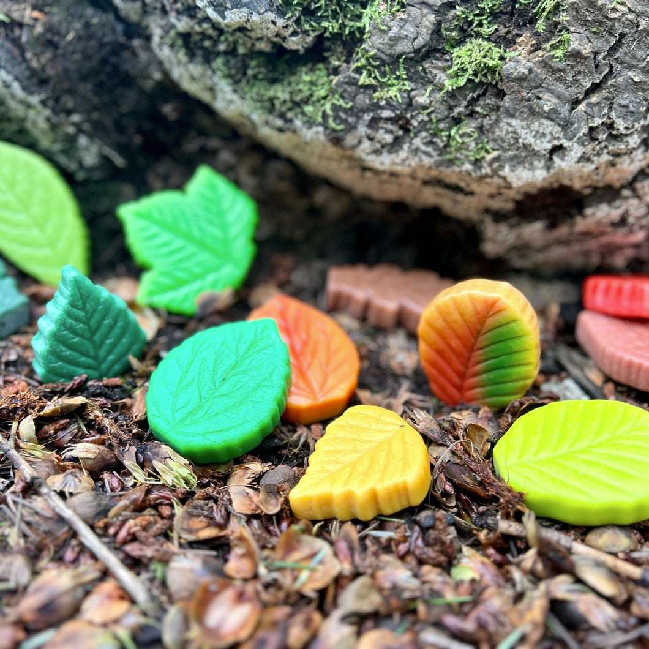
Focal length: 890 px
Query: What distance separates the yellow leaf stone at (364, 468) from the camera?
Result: It's roughly 33.3 centimetres from the lens.
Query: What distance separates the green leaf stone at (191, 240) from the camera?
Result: It's roughly 43.5 centimetres from the lens.
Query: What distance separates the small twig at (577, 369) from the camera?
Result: It's roughly 41.4 centimetres from the lens.
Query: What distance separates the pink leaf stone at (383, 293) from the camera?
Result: It's roughly 44.7 centimetres from the lens.
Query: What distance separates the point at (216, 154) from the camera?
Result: It's roughly 47.2 centimetres from the lens.
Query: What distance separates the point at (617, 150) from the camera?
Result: It's roughly 38.4 centimetres from the lens.
